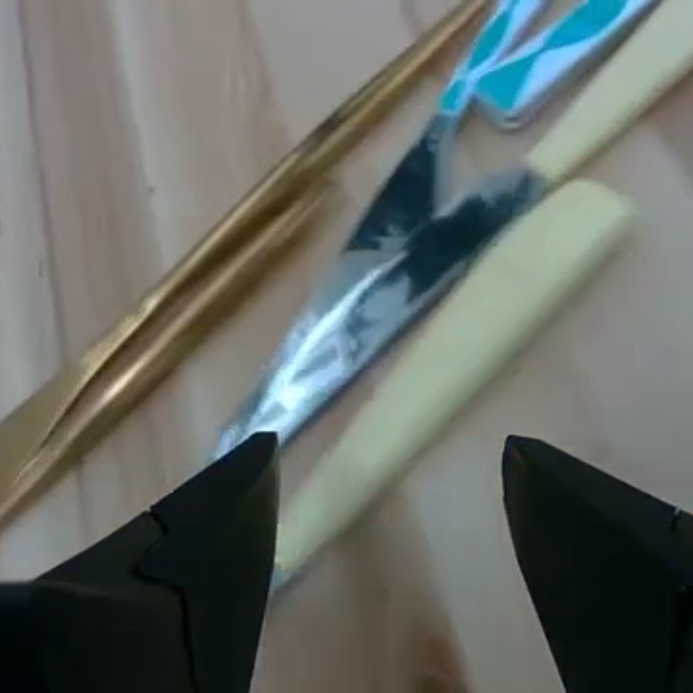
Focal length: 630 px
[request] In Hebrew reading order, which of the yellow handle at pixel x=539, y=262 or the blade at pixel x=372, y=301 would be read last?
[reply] the blade
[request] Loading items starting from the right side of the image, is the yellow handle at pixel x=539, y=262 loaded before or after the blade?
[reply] before
